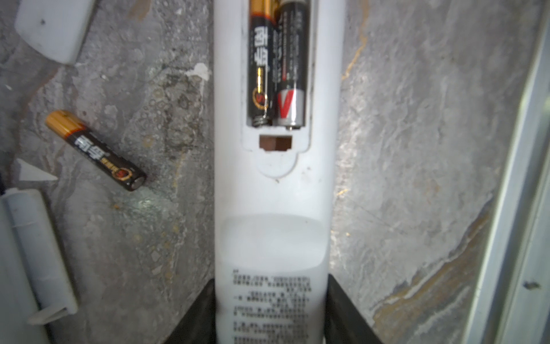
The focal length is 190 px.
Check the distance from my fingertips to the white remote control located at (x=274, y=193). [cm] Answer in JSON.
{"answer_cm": 5.2}
